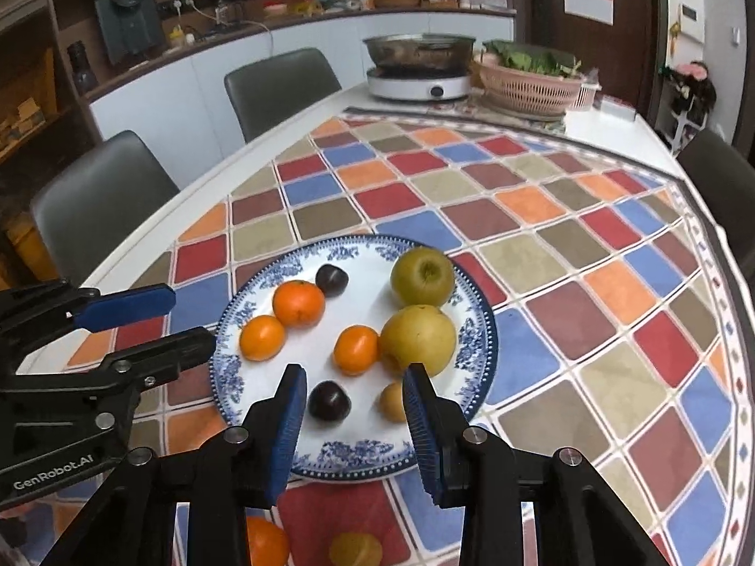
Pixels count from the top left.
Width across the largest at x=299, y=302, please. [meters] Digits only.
0.040
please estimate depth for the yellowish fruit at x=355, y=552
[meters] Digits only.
0.128
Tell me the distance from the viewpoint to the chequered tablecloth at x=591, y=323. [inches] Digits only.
8.8
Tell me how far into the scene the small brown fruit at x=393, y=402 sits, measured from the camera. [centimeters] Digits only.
18.8
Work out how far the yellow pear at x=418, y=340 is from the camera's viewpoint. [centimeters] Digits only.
19.2
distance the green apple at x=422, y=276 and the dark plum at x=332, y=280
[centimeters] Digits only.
7.6
